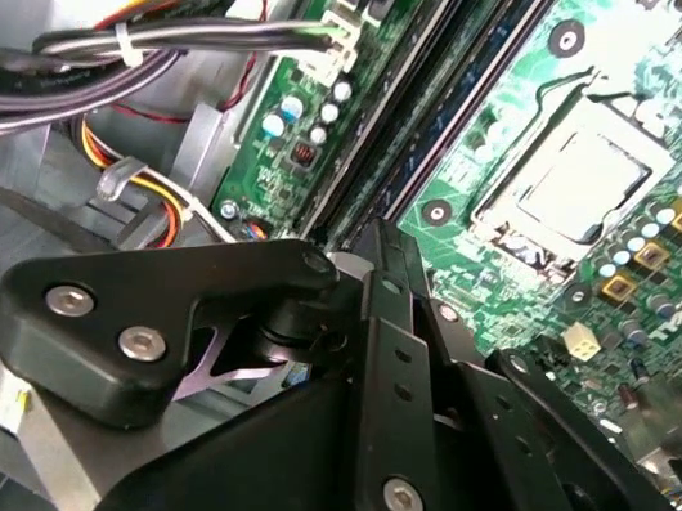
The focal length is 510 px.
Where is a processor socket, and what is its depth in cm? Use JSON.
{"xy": [586, 165], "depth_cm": 18.8}
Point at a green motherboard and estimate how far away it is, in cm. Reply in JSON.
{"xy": [586, 220], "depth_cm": 20.0}
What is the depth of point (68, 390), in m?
0.068
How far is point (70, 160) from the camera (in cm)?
18.2
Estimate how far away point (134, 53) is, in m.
0.129
